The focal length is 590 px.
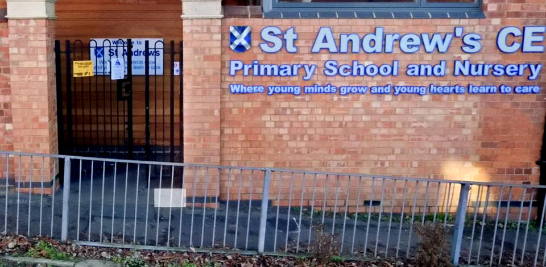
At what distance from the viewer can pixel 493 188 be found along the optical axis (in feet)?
25.0

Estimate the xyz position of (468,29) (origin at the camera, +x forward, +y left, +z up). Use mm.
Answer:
(7180, -2396, 1273)

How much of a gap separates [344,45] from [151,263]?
345cm

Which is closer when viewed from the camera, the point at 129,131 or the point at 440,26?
the point at 440,26

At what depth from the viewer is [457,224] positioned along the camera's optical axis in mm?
5836

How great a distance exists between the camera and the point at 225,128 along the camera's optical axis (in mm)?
7406

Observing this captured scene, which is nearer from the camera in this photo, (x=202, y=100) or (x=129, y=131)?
(x=202, y=100)

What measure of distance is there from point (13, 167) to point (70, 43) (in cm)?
232

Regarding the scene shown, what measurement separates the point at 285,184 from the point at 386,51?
83.5 inches

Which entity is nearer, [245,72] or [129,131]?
[245,72]

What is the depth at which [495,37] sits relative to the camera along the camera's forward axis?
7.19 meters

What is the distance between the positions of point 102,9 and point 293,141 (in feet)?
14.6

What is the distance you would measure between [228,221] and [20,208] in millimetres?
2550

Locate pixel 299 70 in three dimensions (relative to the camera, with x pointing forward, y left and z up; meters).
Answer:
(7.26, -0.33, 0.78)

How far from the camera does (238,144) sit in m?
7.46

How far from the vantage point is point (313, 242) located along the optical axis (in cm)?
632

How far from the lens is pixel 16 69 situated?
7324 millimetres

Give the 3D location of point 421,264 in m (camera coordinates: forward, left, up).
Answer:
(5.63, -1.43, -1.26)

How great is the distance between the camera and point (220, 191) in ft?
24.9

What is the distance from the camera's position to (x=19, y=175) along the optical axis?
21.0ft

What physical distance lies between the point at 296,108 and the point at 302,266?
7.61 ft
